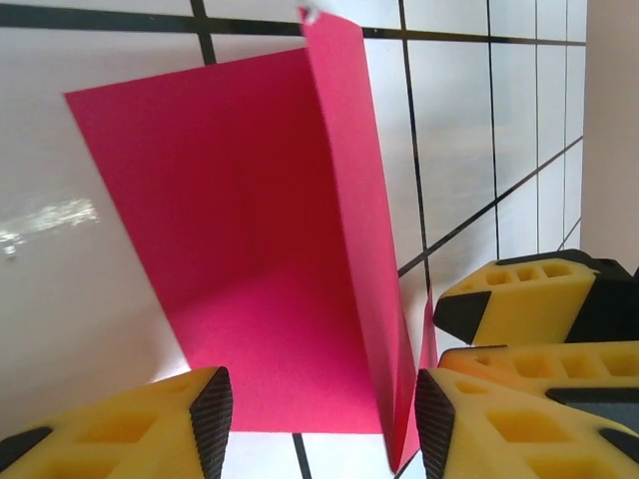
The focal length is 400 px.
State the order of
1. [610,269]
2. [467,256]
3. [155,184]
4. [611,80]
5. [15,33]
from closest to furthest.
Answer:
[15,33], [155,184], [610,269], [467,256], [611,80]

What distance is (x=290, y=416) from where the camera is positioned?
133 millimetres

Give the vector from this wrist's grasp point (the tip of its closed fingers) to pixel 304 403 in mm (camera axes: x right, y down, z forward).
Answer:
(-6, 21, 41)

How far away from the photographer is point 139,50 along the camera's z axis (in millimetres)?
89

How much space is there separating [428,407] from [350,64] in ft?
0.37

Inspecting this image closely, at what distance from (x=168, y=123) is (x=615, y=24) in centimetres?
59.2

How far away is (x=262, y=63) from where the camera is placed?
11.2 centimetres

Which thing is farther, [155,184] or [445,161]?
[445,161]

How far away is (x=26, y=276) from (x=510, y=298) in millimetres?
165

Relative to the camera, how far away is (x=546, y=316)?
0.544ft

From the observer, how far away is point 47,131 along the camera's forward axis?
0.253 ft

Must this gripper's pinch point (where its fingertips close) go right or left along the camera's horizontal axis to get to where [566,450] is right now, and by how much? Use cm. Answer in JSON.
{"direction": "right", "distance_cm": 3.5}

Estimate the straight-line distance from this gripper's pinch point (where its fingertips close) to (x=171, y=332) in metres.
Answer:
0.04

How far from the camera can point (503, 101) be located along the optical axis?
0.26 metres

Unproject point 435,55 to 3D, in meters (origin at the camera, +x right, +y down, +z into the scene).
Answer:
(0.057, -0.089, 0.188)

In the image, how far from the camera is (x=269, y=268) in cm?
11.8

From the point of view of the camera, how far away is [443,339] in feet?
0.72

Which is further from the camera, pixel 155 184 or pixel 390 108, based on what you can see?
pixel 390 108

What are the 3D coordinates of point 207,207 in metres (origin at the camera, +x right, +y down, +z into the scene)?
(-0.029, -0.009, 0.104)

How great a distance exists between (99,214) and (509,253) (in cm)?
28.3

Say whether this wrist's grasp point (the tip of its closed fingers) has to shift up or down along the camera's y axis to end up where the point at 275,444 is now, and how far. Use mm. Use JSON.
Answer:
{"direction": "down", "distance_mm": 33}

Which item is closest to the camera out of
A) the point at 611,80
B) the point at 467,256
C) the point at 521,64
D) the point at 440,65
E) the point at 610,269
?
the point at 610,269

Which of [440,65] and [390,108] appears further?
[440,65]

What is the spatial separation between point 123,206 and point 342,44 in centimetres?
9.2

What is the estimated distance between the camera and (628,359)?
12.1 cm

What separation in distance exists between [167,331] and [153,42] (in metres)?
0.07

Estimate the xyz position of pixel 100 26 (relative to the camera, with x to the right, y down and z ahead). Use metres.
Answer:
(-0.046, -0.045, 0.082)
